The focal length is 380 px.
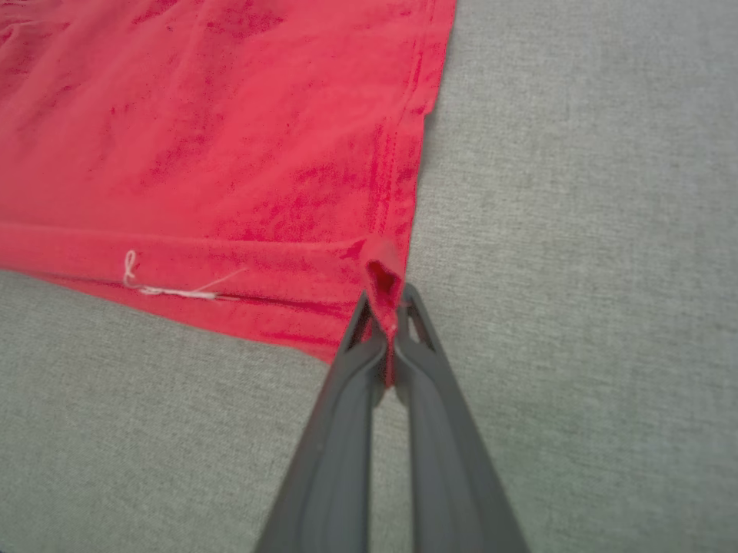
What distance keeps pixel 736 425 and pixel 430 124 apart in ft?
0.564

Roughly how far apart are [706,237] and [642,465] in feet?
0.301

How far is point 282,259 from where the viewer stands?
0.533 feet

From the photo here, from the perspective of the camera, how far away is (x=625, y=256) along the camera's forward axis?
14.3 cm

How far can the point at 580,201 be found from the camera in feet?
0.508

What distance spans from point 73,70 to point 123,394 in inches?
9.32

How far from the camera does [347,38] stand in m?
0.218

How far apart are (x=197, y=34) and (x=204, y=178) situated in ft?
0.355

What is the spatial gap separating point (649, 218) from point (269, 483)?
0.606 feet

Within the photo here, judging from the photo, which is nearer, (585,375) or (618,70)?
(585,375)

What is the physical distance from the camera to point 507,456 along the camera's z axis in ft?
0.427

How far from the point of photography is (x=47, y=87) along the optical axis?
0.257 m

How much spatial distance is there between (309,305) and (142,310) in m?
0.086

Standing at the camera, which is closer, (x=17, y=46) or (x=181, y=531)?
(x=181, y=531)

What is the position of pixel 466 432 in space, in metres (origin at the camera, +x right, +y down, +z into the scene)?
(0.016, 0.026, 0.062)

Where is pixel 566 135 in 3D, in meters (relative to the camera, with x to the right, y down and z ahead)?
(0.092, -0.066, 0.168)

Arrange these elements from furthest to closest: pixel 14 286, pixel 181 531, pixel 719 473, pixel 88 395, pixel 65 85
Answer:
1. pixel 65 85
2. pixel 14 286
3. pixel 88 395
4. pixel 181 531
5. pixel 719 473

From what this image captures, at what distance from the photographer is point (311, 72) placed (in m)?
0.211

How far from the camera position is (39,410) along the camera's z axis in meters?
0.180

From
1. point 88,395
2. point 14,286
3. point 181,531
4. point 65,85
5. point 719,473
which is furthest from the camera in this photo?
point 65,85

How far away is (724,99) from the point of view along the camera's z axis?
6.39 inches

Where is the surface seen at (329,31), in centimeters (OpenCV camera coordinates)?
(-2.4, -14.8, 22.3)
